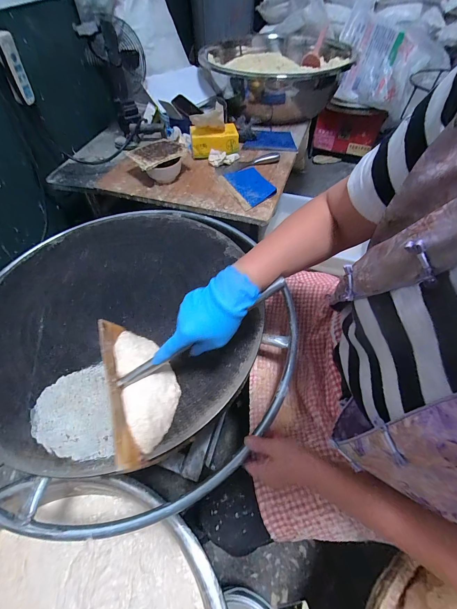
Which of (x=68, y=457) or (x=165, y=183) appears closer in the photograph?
(x=68, y=457)

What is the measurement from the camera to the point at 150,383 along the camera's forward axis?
0.420 m

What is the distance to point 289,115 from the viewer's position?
40.33 inches

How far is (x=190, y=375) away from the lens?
0.452 metres

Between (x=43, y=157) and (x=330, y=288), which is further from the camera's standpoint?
(x=43, y=157)

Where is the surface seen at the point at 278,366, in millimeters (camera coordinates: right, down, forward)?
(114, 140, 603)

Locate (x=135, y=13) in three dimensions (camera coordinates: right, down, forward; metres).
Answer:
(-0.337, -1.054, 0.965)

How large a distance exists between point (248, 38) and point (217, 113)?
0.695 meters

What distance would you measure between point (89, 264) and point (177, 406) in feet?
1.268

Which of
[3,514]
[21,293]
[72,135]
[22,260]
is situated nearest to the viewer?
[3,514]

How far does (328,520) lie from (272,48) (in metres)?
1.629

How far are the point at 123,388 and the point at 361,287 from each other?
1.186 feet

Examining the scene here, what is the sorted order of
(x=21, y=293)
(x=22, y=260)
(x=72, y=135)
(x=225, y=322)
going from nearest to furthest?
(x=225, y=322)
(x=21, y=293)
(x=22, y=260)
(x=72, y=135)

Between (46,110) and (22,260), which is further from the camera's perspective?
(46,110)

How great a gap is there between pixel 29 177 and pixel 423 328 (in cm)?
125.3

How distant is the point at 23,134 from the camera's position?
968mm

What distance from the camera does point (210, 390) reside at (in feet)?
1.443

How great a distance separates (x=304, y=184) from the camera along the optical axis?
1971 mm

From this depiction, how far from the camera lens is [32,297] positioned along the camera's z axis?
1.838 feet

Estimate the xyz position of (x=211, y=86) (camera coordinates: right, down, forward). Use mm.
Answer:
(-66, -876, 1072)

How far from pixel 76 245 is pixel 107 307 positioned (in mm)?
204

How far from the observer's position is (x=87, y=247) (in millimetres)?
627

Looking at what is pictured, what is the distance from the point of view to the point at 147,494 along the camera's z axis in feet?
1.628
